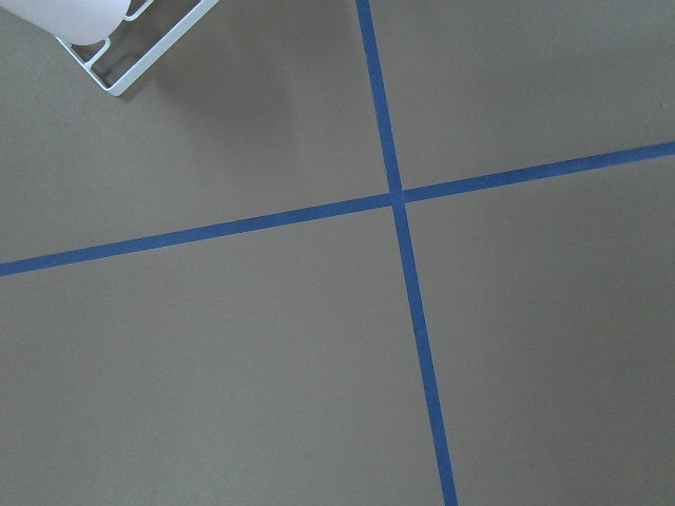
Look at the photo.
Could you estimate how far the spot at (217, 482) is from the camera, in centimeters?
38.0 centimeters.
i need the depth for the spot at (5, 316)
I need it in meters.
0.390 meters.
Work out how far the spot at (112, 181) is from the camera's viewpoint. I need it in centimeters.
38.4 centimeters.
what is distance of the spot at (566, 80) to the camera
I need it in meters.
0.362 meters.
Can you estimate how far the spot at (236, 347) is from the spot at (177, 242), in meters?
0.093 meters.
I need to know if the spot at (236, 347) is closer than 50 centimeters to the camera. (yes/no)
Yes.
